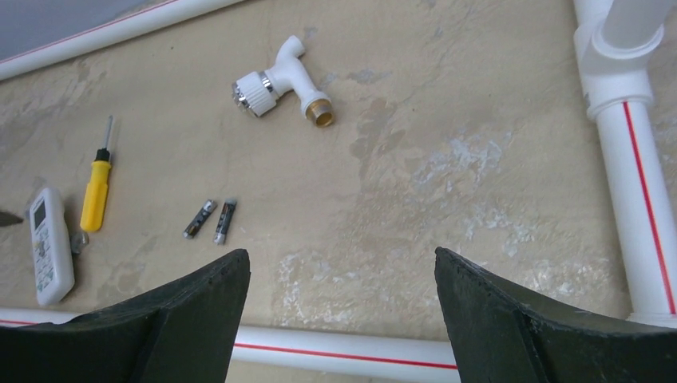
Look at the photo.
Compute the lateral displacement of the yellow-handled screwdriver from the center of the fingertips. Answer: Seen from the wrist camera, the yellow-handled screwdriver is offset from the fingertips by 27.8cm to the left.
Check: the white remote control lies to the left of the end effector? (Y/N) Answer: Y
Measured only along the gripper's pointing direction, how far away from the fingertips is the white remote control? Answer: The approach depth from the fingertips to the white remote control is about 11.7cm.
